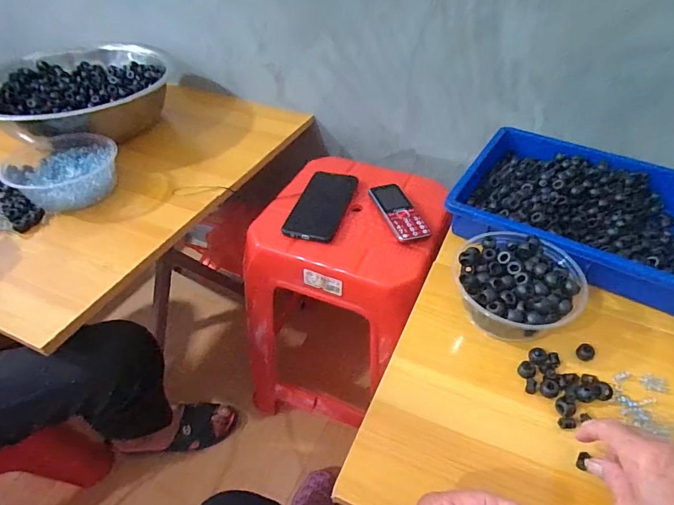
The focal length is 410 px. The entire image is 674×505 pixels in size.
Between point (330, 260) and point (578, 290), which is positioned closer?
point (578, 290)

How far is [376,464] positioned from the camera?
0.35 m

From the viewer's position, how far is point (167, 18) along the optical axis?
2.819ft

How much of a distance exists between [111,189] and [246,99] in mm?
359

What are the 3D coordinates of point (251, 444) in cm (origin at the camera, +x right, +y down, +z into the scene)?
(-17.9, 40.7, 86.8)

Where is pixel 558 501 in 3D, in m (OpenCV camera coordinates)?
(0.184, 0.207, 0.320)

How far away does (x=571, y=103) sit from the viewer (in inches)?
24.11

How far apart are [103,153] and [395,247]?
0.47 m

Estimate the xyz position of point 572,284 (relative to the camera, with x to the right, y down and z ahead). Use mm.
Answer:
(243, 34, 405)

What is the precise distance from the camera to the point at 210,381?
0.96 meters

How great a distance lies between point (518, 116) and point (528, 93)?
0.121 ft

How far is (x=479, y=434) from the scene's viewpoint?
369mm

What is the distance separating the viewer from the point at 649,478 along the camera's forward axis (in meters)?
0.26

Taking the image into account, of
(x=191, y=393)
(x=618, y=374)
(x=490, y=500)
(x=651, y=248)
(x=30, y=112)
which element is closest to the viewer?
(x=490, y=500)

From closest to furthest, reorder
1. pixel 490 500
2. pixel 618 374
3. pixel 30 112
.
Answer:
pixel 490 500, pixel 618 374, pixel 30 112

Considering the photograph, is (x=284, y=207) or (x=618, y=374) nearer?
(x=618, y=374)

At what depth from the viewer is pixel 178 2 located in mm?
827

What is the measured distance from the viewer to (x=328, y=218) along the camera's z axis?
0.64m

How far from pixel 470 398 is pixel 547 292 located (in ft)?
0.43

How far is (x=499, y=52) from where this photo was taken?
23.96 inches

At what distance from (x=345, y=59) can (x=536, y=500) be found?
2.272ft

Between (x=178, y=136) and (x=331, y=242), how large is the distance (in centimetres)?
43.2
